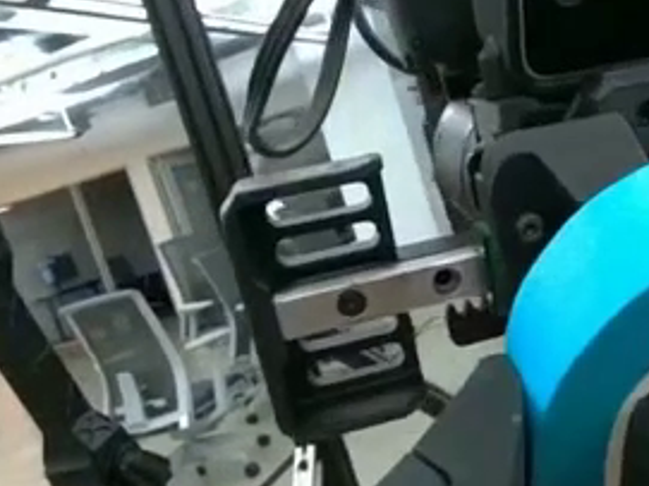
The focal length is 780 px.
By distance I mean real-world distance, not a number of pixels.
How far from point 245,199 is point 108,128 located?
188.72 inches

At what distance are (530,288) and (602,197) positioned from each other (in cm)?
1.6

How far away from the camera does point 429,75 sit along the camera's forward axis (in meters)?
0.242

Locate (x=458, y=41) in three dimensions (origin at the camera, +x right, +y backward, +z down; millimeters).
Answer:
(41, -231, -61)

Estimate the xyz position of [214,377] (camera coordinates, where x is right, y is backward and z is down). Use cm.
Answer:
(-50.3, -391.1, 65.0)

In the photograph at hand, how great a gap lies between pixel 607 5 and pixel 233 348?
3.869 meters

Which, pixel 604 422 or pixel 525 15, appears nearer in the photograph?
pixel 604 422

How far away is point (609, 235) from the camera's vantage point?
0.092 metres

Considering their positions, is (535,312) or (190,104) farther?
(190,104)

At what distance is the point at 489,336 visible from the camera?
0.579 feet

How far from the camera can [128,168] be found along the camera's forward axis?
478.6 centimetres

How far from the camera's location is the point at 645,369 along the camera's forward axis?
0.081 m

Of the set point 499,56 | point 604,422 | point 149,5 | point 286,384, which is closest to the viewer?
point 604,422

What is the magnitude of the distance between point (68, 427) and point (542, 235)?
0.711 m

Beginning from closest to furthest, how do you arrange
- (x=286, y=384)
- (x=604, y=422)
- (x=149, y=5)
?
(x=604, y=422), (x=286, y=384), (x=149, y=5)

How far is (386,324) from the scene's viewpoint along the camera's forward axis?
0.176 m

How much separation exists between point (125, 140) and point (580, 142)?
4793 millimetres

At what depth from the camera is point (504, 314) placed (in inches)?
6.64

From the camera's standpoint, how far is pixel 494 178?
0.149m

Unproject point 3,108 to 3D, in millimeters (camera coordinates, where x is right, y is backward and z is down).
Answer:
(-1709, -4678, -734)

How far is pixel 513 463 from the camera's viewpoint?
2.77 inches

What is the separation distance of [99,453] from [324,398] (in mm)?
668
